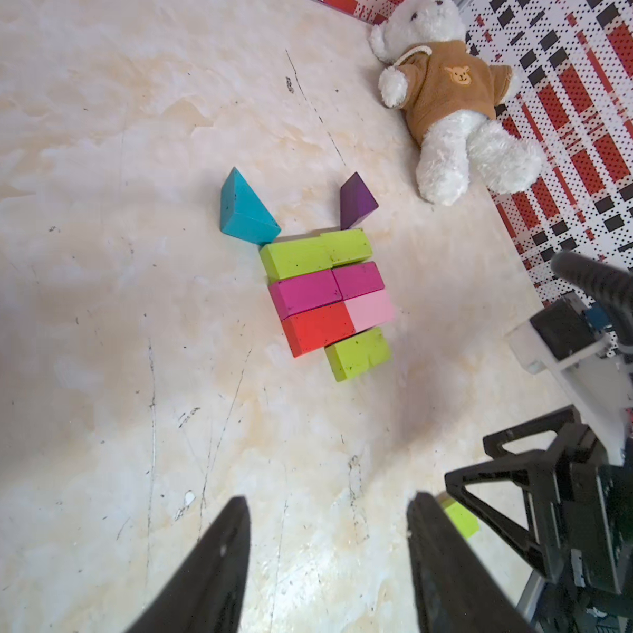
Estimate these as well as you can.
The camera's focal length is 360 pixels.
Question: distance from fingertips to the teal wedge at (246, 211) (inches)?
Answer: about 8.7 inches

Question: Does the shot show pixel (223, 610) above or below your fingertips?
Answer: below

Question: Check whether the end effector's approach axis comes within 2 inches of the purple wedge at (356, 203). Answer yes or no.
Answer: yes

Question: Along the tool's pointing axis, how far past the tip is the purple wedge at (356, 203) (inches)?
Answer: about 11.9 inches

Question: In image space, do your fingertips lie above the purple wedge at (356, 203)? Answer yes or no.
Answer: no

